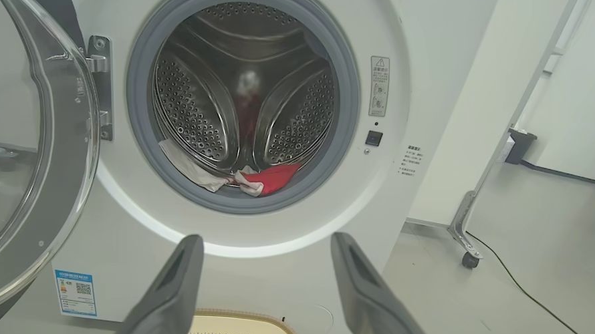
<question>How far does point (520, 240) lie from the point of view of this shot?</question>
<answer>approx. 139.1 cm</answer>
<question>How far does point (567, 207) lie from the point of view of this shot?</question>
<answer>approx. 202.7 cm</answer>
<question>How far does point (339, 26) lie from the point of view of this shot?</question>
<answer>approx. 39.3 cm</answer>
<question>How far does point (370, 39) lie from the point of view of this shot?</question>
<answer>approx. 40.2 cm</answer>
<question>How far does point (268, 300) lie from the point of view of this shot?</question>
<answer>approx. 51.8 cm</answer>
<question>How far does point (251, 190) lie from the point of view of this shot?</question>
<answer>approx. 49.8 cm</answer>
